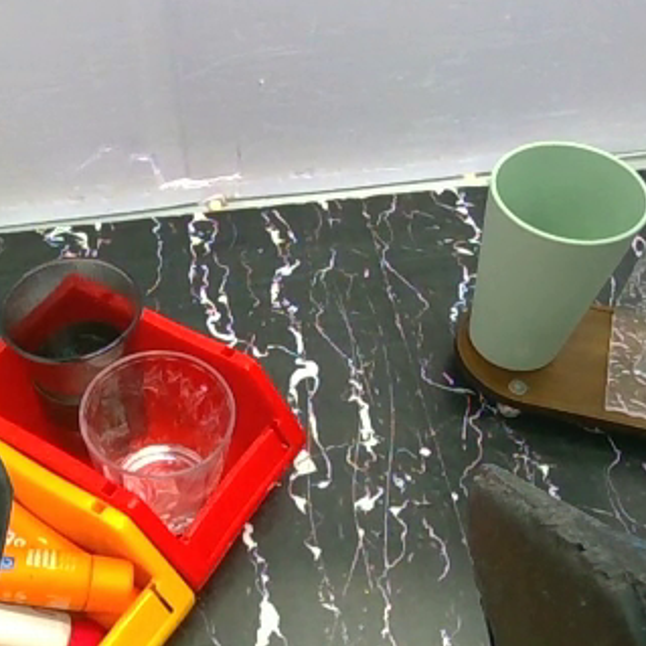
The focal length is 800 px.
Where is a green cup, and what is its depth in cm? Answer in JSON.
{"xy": [561, 252], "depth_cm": 42.0}
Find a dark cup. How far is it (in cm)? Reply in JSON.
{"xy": [71, 323], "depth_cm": 50.0}
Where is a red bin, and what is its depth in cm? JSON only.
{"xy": [241, 470], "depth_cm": 46.1}
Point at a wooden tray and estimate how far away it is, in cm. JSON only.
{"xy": [561, 393], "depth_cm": 51.0}
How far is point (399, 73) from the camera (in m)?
0.631
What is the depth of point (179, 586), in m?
0.426
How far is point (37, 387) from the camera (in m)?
0.463
